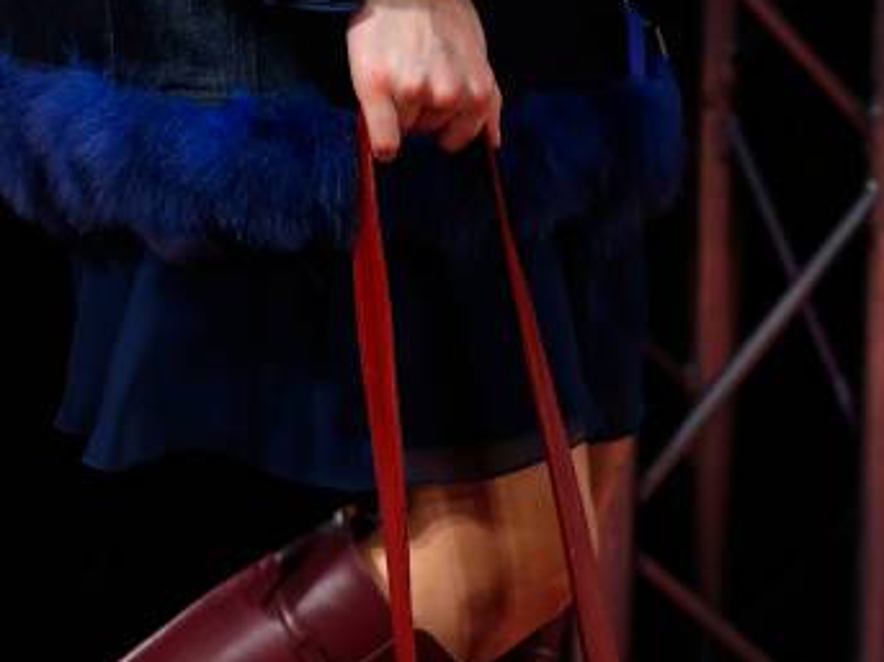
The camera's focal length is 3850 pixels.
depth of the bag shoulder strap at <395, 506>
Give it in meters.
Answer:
2.19
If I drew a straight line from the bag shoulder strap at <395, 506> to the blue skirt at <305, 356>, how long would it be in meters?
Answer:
0.16
